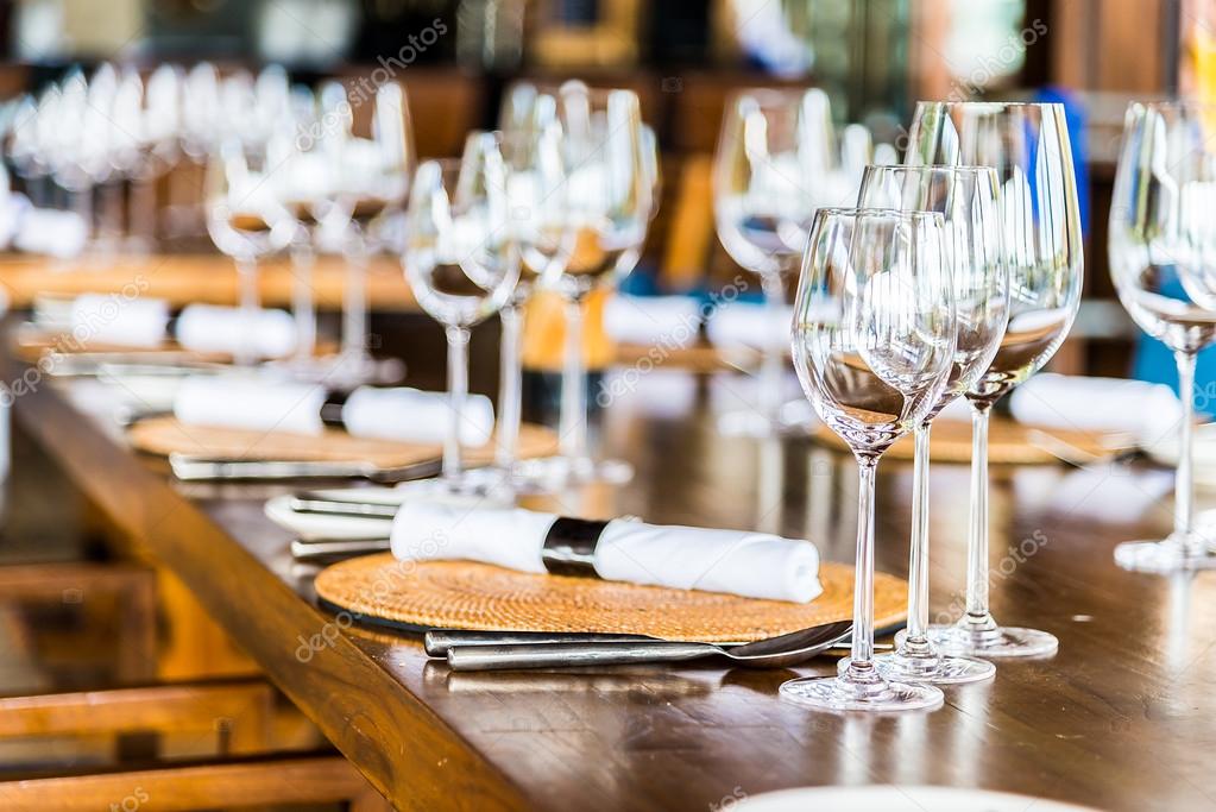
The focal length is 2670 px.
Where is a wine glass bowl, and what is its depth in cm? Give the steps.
Location: (1032, 302)
Edge pixels: (997, 652), (1016, 107)
Apparent span = sqrt((1016 - 997)**2 + (652 - 107)**2) = 545 px
True span ~ 27.5 cm
Distance from the camera = focal length * true span / apparent span = 2670 * 27.5 / 545 = 134.7 cm
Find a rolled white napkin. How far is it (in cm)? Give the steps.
Location: (617, 552)
Edge pixels: (394, 527), (817, 571)
Apparent span = sqrt((817 - 394)**2 + (571 - 527)**2) = 425 px
True span ~ 22.2 cm
Distance from the camera = focal length * true span / apparent span = 2670 * 22.2 / 425 = 139.5 cm
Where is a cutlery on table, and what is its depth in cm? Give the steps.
Location: (651, 653)
Edge pixels: (447, 660), (845, 639)
Apparent span = sqrt((845 - 447)**2 + (660 - 639)**2) = 399 px
True span ~ 18.9 cm
Distance from the camera = focal length * true span / apparent span = 2670 * 18.9 / 399 = 126.5 cm
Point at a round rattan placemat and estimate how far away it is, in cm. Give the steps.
Location: (579, 602)
Edge pixels: (316, 592), (905, 616)
Apparent span = sqrt((905 - 316)**2 + (616 - 592)**2) = 589 px
True span ~ 30.0 cm
Distance from the camera = focal length * true span / apparent span = 2670 * 30.0 / 589 = 136.0 cm
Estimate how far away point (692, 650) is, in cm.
126.9
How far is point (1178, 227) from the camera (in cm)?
152.0
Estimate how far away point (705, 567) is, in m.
1.374
